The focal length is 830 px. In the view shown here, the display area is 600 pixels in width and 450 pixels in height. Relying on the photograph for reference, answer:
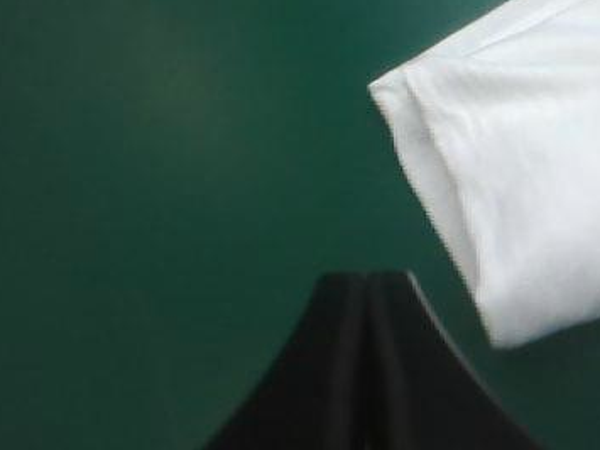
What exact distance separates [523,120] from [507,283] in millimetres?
74

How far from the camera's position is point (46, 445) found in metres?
0.476

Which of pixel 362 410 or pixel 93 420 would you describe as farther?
pixel 93 420

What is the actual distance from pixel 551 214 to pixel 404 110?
0.085 m

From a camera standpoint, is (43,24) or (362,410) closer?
(362,410)

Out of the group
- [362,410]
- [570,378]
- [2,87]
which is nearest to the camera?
[362,410]

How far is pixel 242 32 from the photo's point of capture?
1.446 feet

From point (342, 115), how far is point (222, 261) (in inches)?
3.82

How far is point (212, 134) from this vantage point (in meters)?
0.445

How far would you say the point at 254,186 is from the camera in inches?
17.03

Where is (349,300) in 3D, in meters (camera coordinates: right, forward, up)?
(0.006, 0.107, -0.009)

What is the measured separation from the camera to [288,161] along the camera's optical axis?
425mm

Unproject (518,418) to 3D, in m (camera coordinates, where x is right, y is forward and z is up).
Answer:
(0.095, 0.373, -0.083)

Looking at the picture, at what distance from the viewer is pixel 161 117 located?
45.9 cm

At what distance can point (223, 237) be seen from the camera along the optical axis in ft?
1.438

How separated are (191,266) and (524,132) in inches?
7.26

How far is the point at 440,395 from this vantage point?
0.086 meters

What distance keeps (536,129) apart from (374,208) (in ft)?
0.283

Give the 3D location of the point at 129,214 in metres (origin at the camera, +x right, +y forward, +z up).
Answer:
(-0.092, 0.463, 0.007)

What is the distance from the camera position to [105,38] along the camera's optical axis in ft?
1.568

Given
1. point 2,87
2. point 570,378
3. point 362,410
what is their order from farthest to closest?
point 2,87
point 570,378
point 362,410

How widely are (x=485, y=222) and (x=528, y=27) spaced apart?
93 millimetres
